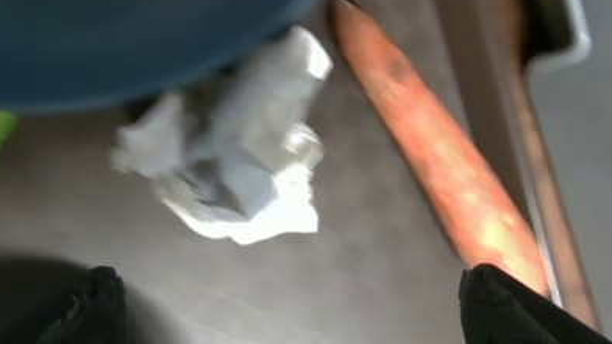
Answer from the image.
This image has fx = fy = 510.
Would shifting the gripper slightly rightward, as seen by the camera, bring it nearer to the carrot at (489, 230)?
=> yes
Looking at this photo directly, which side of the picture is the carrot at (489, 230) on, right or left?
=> right
